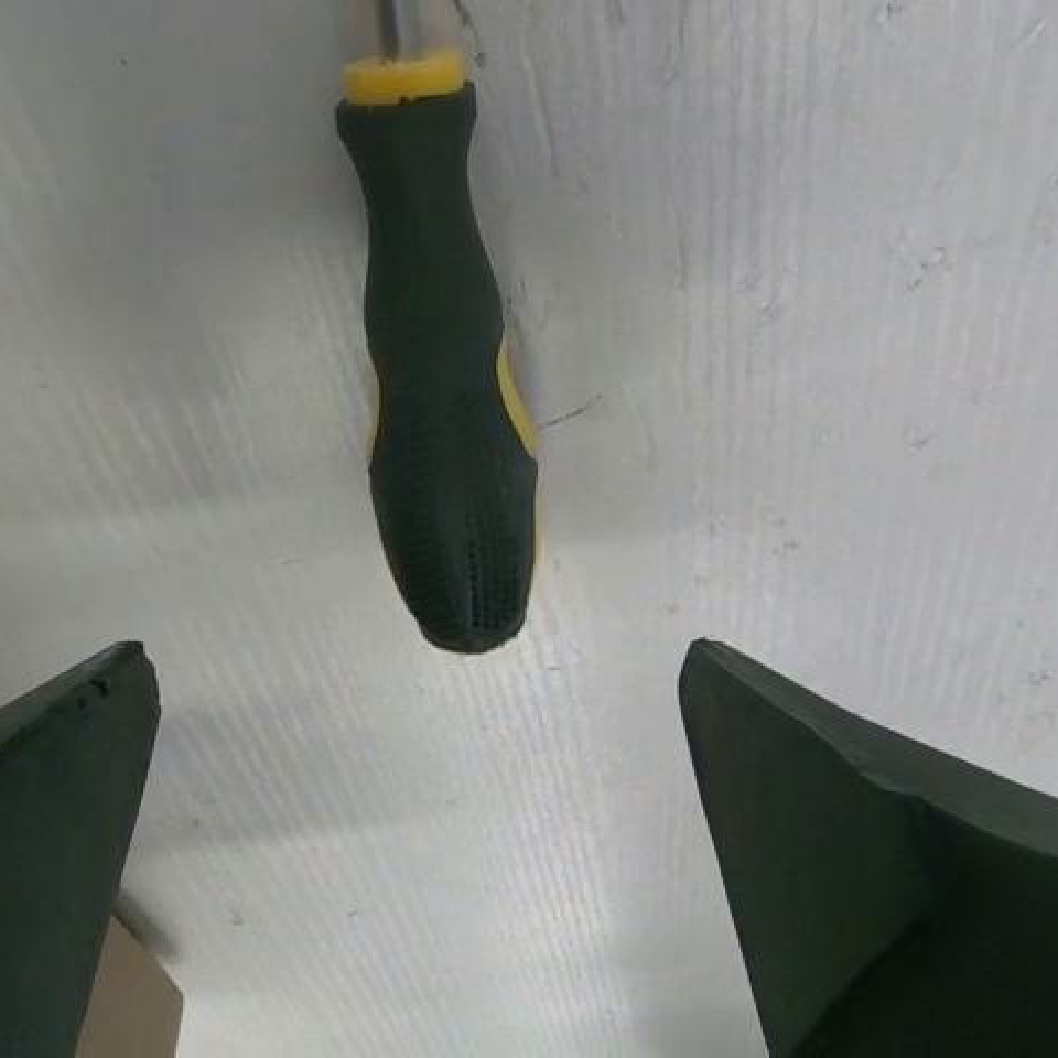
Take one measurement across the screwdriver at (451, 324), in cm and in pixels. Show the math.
Physical size ~ 2.2 cm
Edges: (366, 333), (502, 320)
Size in pixels = sqrt((502 - 366)**2 + (333 - 320)**2) = 137 px
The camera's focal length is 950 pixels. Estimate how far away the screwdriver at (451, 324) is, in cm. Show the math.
Depth = focal length * physical size / size in pixels = 950 * 2.2 / 137 = 15.3 cm
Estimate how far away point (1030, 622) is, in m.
0.205
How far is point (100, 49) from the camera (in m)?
0.139
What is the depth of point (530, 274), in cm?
16.0
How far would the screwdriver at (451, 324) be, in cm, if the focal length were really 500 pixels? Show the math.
Depth = focal length * physical size / size in pixels = 500 * 2.2 / 137 = 8.0 cm
